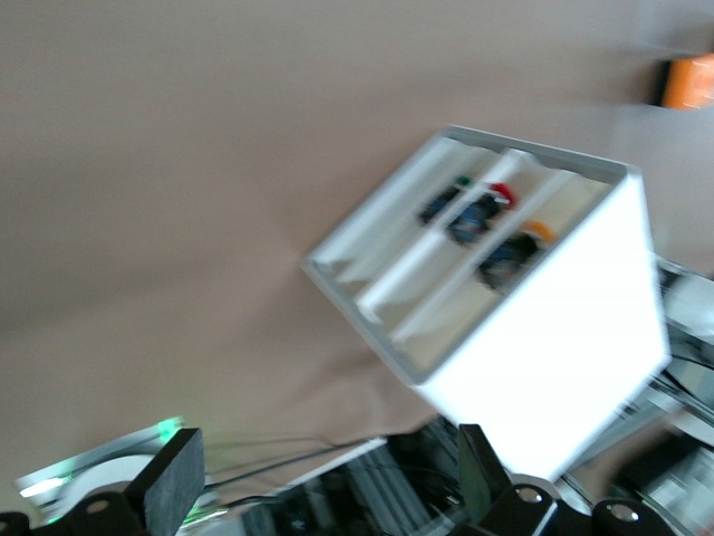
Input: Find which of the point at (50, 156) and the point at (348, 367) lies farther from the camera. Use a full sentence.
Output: Between the point at (50, 156) and the point at (348, 367), the greater distance from the camera belongs to the point at (348, 367).
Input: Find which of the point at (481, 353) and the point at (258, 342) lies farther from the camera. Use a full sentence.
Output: Between the point at (481, 353) and the point at (258, 342), the greater distance from the camera belongs to the point at (258, 342).
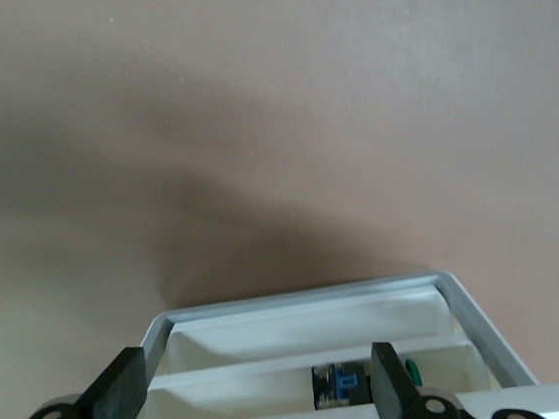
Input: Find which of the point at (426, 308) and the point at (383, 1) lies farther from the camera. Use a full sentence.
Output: Between the point at (426, 308) and the point at (383, 1), the greater distance from the camera belongs to the point at (426, 308).
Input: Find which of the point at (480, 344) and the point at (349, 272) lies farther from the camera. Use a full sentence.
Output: Between the point at (480, 344) and the point at (349, 272), the greater distance from the camera belongs to the point at (349, 272).
